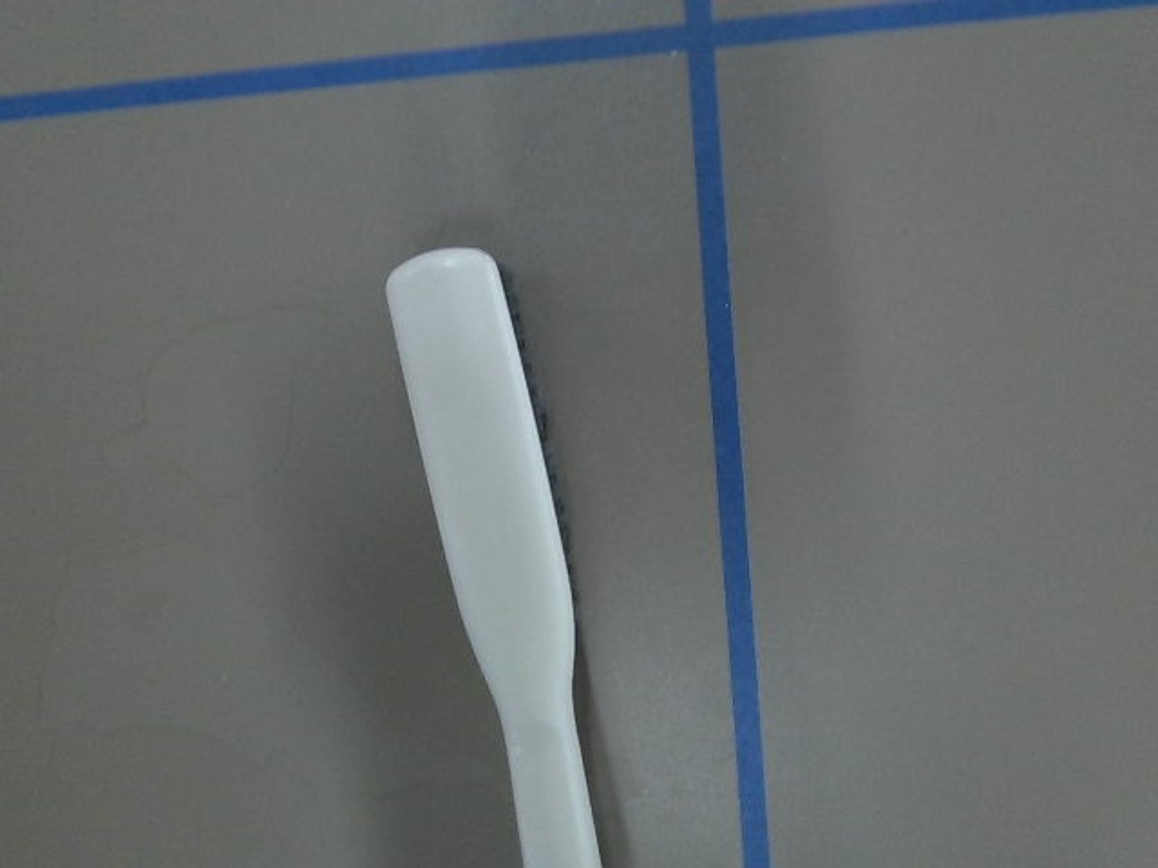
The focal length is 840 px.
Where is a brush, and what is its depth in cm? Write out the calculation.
Position in the image: (473, 407)
Endpoints: (451, 573), (562, 548)
Span in the image = sqrt((562 - 451)**2 + (573 - 548)**2) = 114 px
Actual span ~ 4.2 cm
Depth = focal length * actual span / span in the image = 840 * 4.2 / 114 = 30.9 cm
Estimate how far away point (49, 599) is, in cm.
34.2
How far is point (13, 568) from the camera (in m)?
0.342
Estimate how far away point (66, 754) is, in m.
0.344
